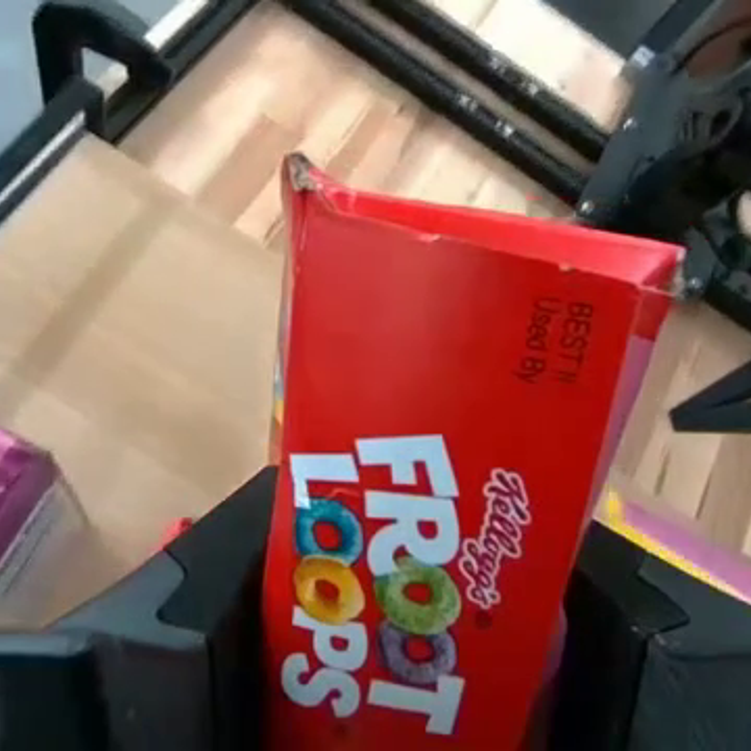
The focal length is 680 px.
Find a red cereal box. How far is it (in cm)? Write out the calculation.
Pixel: (472, 322)
Edge pixels: (279, 453), (606, 469)
Span in the image = √((606 − 279)² + (469 − 453)²) = 327 px
Actual span ≈ 3.0 cm
Depth = focal length × actual span / span in the image = 680 × 3.0 / 327 = 6.2 cm
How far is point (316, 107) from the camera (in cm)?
51.4
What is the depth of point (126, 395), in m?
0.27
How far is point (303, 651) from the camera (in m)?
0.07
